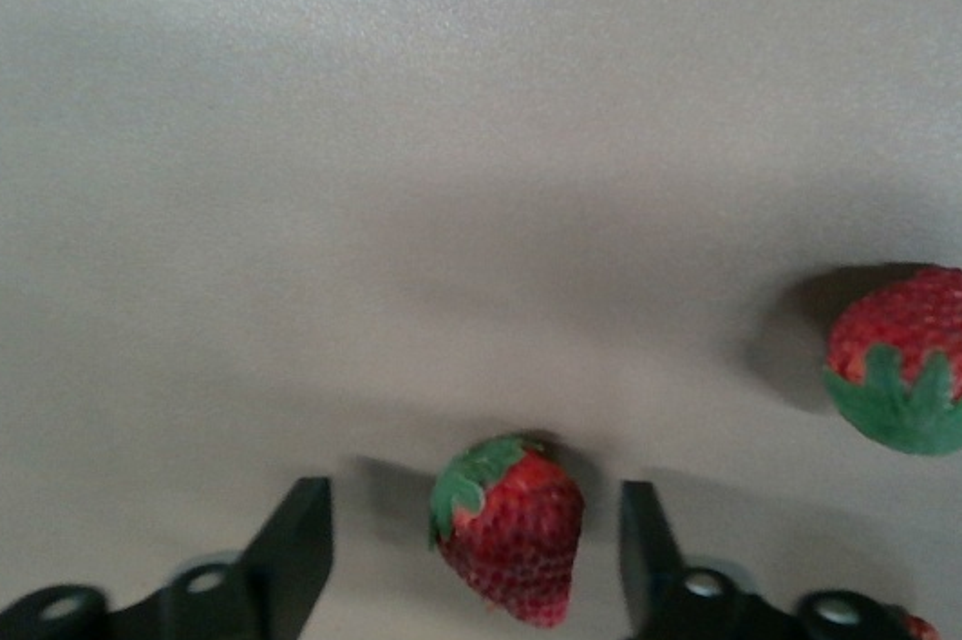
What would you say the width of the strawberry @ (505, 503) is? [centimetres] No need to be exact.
3 centimetres.
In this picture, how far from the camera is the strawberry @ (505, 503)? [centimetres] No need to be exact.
14 centimetres.
